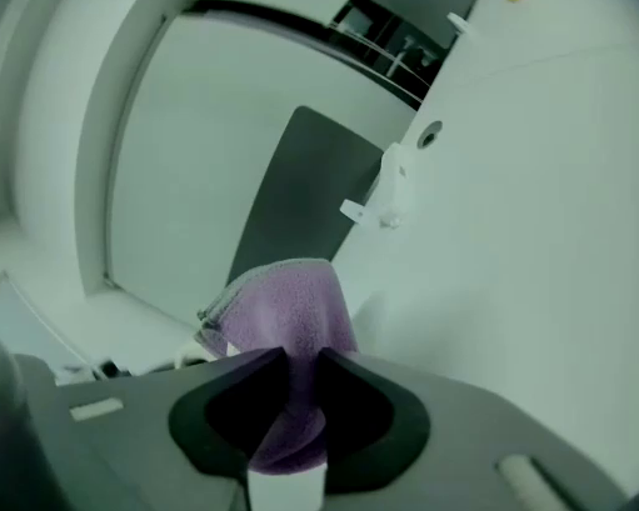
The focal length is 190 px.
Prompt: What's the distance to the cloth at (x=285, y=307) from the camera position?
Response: The distance from the camera to the cloth at (x=285, y=307) is 10.1 cm.

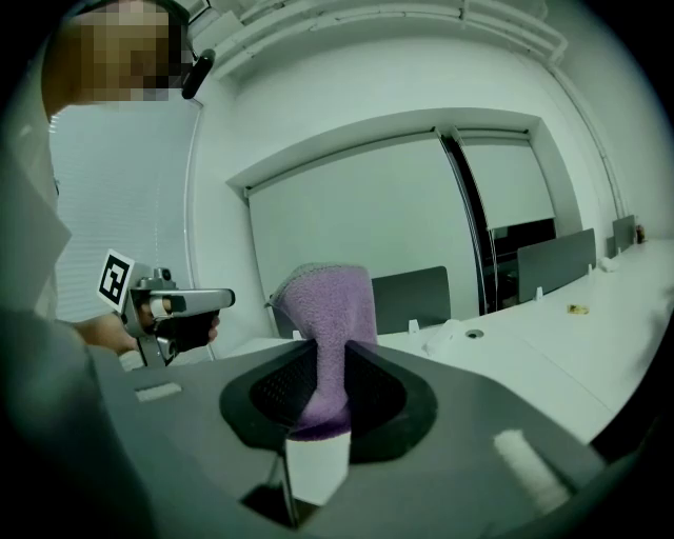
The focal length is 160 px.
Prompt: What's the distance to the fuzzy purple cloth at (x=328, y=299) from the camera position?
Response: The distance from the camera to the fuzzy purple cloth at (x=328, y=299) is 10.6 cm.

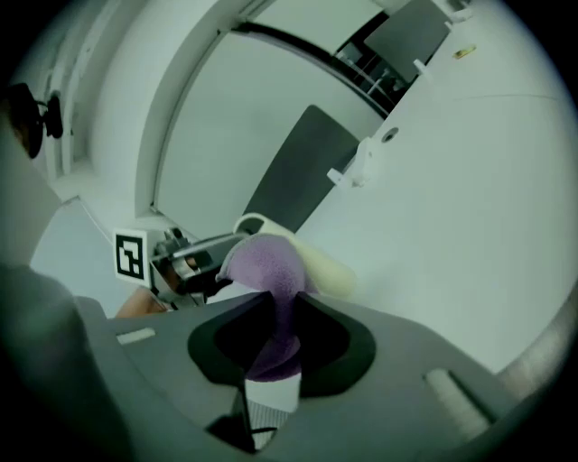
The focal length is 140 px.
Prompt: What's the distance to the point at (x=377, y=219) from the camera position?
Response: The distance from the camera to the point at (x=377, y=219) is 23.7 cm.

